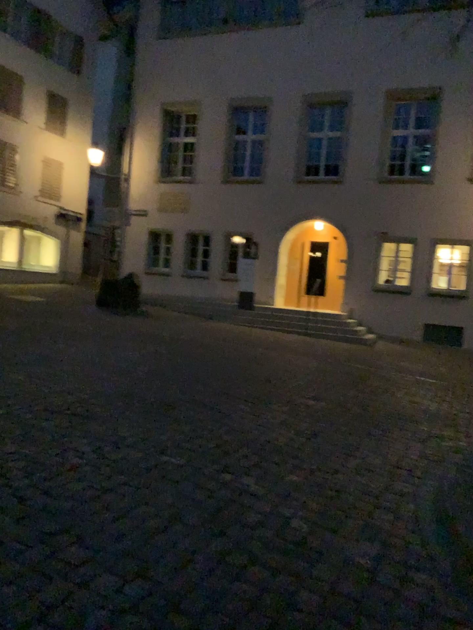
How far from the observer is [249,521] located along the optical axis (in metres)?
2.82

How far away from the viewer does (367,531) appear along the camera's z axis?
9.30ft

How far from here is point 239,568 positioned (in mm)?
2346

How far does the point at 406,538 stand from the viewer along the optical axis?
9.10 feet

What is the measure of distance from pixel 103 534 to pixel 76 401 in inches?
94.0

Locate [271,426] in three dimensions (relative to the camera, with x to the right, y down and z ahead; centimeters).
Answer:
(32, 107, 476)

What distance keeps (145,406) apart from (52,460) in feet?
5.15

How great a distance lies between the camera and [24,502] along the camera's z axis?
2.75 m

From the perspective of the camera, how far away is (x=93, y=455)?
3516mm

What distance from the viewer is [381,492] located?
3.45 metres

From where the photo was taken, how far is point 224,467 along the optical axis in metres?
3.60

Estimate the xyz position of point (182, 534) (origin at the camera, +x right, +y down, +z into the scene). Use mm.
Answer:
(-264, 1120, 2592)

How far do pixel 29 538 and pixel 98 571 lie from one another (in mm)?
423

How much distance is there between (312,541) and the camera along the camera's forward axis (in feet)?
8.77

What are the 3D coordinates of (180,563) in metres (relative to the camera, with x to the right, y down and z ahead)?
(-0.25, 1.13, 2.32)
